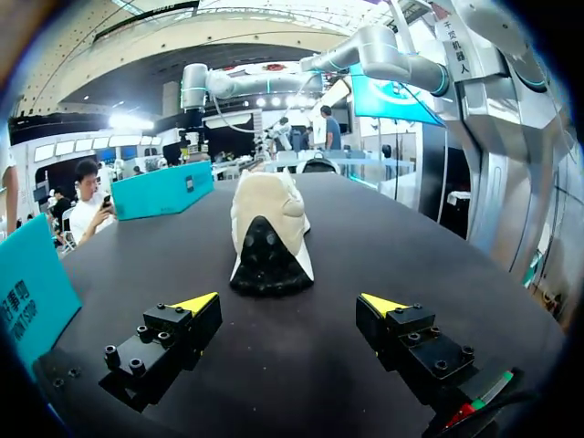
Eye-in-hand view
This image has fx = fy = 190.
less depth (the point at 220,140 vs the shoe @ 267,227):
the shoe @ 267,227
farther of the point at 312,329 and the point at 371,242:
the point at 371,242
distance camera to the point at 255,301:
0.186 m
depth order the point at 443,280 vs the point at 423,303 - farther:
the point at 443,280
the point at 328,161 distance to camera:
1.752 m
